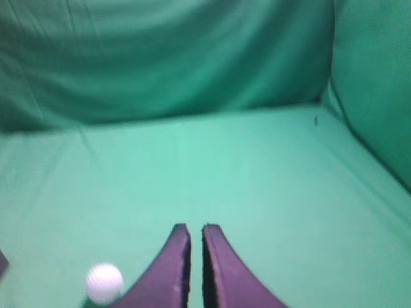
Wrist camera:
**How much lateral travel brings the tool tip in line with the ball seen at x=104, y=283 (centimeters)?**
That's 9.1 cm left.

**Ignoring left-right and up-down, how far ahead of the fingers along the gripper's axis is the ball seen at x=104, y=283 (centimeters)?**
16.9 cm more.

